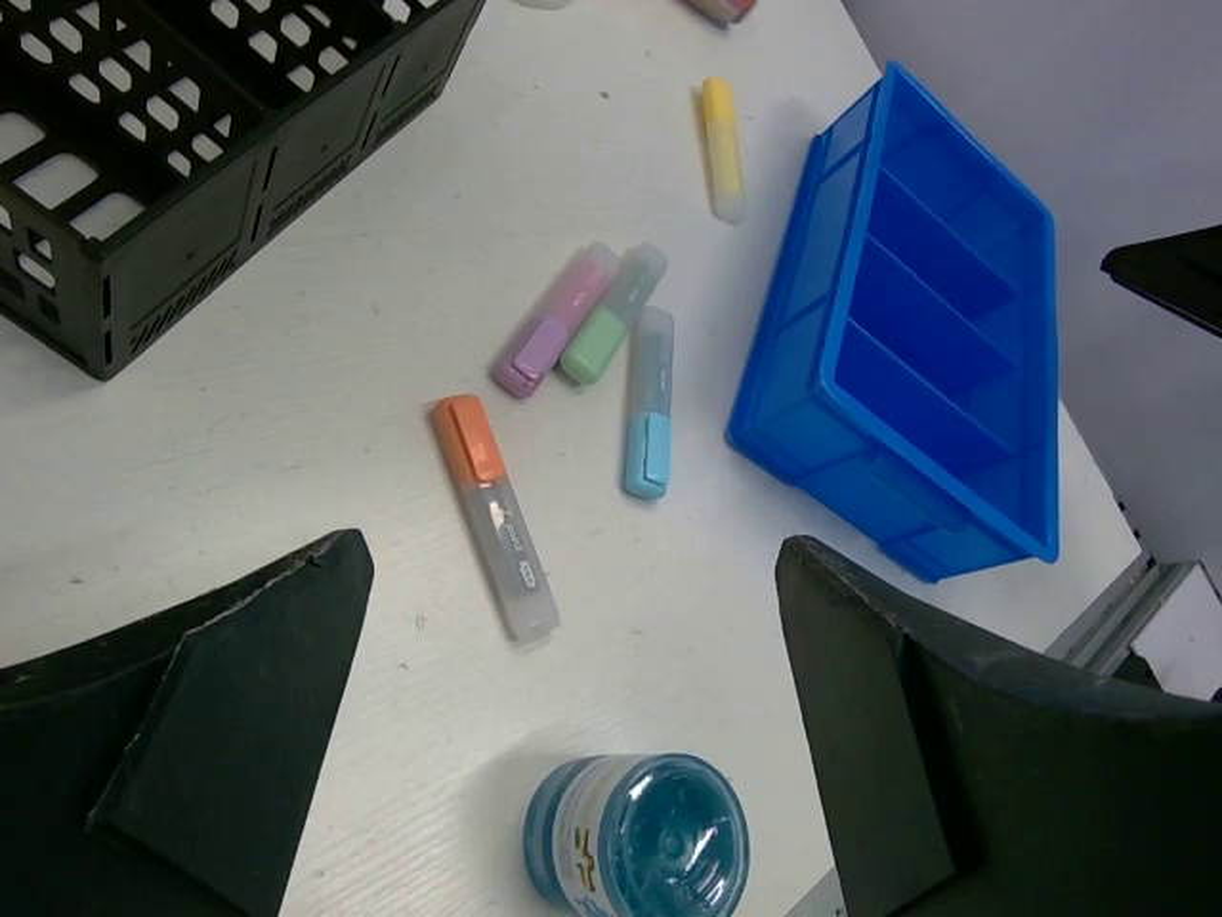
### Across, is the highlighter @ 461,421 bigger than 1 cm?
yes

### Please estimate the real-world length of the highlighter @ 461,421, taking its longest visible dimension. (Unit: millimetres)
about 117 mm

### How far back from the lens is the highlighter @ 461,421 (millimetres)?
about 346 mm

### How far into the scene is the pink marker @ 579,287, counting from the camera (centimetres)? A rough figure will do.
about 42 cm

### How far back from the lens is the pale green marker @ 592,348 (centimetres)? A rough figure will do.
about 40 cm

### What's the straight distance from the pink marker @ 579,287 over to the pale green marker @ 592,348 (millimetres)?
about 40 mm

